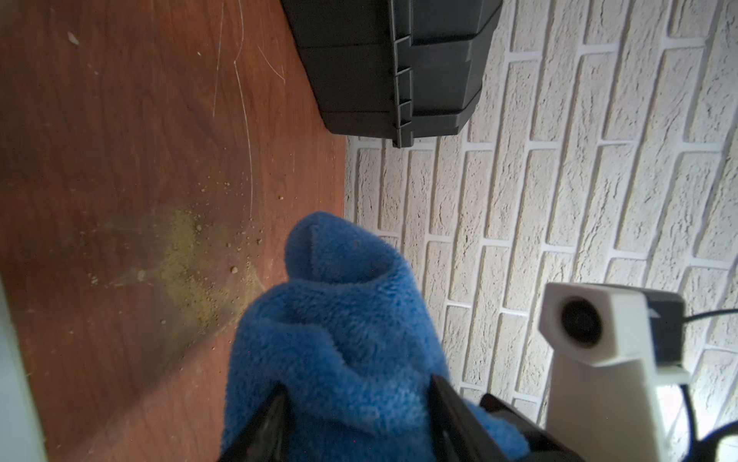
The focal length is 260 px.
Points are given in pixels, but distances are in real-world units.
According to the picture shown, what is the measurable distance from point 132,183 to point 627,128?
55.7cm

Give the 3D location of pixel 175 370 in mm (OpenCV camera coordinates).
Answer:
(-116, 76, 160)

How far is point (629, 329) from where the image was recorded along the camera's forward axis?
0.359ft

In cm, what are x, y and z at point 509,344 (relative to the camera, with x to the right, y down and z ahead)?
(26.2, 17.7, 46.1)

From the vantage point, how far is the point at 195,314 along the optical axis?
0.557 ft

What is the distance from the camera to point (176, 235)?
0.498 ft

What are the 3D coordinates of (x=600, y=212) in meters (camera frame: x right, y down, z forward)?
(0.363, -0.037, 0.394)

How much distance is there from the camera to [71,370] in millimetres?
111

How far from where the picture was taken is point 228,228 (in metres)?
0.191

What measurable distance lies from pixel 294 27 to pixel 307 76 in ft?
0.159

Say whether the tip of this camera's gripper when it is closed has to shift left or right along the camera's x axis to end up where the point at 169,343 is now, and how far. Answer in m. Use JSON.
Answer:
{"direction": "left", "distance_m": 0.115}

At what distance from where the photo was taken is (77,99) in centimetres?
10.5

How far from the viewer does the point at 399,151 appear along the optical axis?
441 mm

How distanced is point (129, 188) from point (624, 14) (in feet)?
1.875

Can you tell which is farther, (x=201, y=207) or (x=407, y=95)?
(x=407, y=95)

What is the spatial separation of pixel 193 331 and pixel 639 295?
0.795ft

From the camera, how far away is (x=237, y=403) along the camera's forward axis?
0.078 meters

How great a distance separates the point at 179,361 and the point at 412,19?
0.282 meters

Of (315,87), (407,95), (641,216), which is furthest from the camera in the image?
(641,216)

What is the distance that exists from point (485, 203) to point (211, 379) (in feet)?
1.383

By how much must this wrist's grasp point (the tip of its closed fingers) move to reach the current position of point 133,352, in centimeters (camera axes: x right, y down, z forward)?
(-11.9, 0.5, 3.9)

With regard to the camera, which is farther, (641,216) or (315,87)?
(641,216)

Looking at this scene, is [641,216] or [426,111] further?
[641,216]

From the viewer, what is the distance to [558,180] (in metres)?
0.397

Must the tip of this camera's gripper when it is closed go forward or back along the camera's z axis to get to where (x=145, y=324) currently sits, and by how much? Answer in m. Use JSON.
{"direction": "forward", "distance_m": 0.044}

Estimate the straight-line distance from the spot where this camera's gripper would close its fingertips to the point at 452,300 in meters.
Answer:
0.416

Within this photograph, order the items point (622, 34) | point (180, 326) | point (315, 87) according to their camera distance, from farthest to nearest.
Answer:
1. point (622, 34)
2. point (315, 87)
3. point (180, 326)
